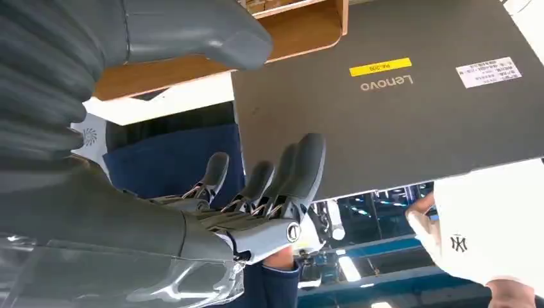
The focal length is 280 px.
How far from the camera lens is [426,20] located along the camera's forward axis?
0.348 m

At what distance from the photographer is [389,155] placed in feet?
0.951

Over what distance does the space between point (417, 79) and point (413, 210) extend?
3.716ft

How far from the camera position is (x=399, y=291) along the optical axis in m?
3.707

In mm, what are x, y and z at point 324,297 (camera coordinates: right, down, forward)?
(704, 1893, 3697)

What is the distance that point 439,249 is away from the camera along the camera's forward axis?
114.5 cm

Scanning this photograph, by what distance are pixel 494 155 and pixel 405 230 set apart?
5.775 metres

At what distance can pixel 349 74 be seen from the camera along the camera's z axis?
32.9cm

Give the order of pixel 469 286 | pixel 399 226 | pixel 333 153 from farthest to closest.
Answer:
1. pixel 399 226
2. pixel 469 286
3. pixel 333 153

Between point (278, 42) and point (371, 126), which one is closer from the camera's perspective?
point (278, 42)

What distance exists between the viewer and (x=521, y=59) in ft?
1.041

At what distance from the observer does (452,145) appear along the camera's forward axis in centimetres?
28.8

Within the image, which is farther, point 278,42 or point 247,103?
point 247,103

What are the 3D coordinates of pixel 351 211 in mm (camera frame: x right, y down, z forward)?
(1551, 1080, 5411)

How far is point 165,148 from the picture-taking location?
2.182ft

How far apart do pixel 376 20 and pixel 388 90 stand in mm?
105

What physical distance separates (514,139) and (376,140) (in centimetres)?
14.0

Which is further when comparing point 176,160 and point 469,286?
point 469,286

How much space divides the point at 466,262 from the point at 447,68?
3.433 ft

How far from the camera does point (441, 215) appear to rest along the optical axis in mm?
1117

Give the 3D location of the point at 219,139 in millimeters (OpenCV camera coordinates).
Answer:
(-134, -42, 698)

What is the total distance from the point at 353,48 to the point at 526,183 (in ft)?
3.180

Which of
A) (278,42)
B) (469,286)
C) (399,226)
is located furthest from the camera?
(399,226)
